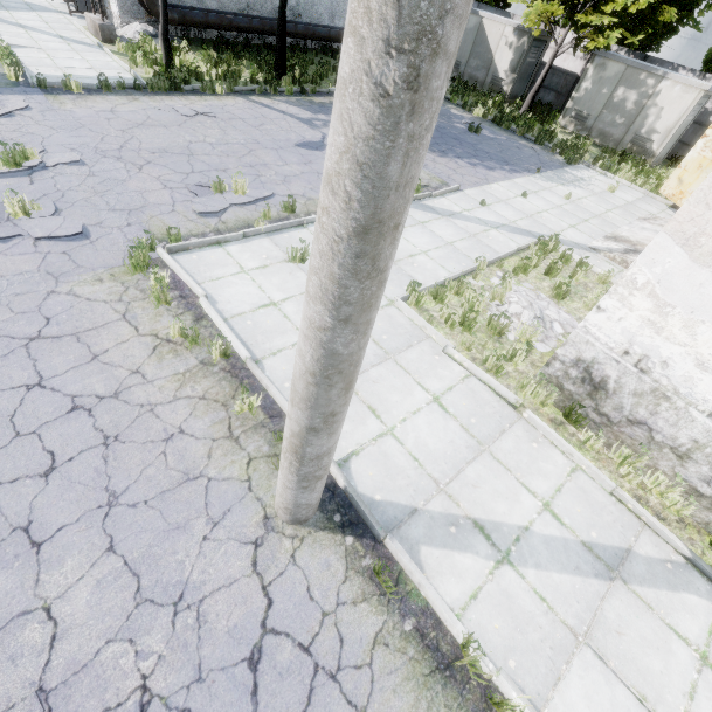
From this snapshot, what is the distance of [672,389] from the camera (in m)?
4.85

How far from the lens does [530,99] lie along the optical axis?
20.8 m

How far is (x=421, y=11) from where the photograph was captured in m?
1.09

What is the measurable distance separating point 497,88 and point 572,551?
2651cm

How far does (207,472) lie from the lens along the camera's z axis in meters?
4.35

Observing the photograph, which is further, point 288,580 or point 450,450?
point 450,450

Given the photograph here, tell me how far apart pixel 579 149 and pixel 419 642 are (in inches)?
824

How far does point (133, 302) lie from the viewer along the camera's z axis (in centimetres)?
587

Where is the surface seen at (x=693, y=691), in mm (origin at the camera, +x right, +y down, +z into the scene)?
(3445, 3422, 3899)

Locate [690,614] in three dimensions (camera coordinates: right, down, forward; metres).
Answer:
(3.87, 2.99, 4.41)

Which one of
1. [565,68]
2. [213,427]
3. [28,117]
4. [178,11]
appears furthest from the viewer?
[565,68]

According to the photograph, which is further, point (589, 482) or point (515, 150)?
point (515, 150)

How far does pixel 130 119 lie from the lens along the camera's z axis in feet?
34.0

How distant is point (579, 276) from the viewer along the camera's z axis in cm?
910

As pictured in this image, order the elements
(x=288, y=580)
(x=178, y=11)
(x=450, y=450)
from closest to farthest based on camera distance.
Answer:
(x=288, y=580) < (x=450, y=450) < (x=178, y=11)

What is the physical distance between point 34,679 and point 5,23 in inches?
846

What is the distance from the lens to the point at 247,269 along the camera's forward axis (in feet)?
22.9

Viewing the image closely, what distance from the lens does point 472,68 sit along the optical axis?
75.9ft

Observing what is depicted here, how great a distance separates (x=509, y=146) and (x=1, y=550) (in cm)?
1954

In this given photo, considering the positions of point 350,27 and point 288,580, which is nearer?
point 350,27

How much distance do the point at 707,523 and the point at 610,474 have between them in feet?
4.07

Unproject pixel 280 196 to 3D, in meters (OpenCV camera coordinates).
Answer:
(-1.87, -3.91, 9.11)

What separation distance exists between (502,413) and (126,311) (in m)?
6.02
